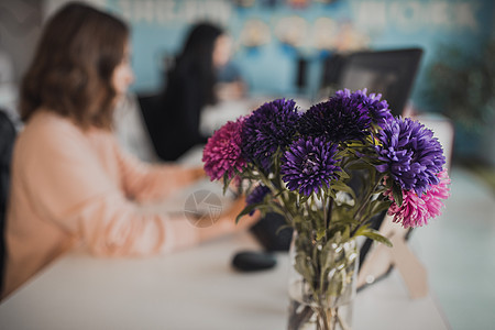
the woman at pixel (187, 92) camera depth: 2.84 m
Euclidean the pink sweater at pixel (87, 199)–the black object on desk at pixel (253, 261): 0.38 m
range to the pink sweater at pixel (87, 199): 1.28 m
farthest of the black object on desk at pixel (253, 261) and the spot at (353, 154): the black object on desk at pixel (253, 261)
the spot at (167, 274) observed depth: 1.19 m
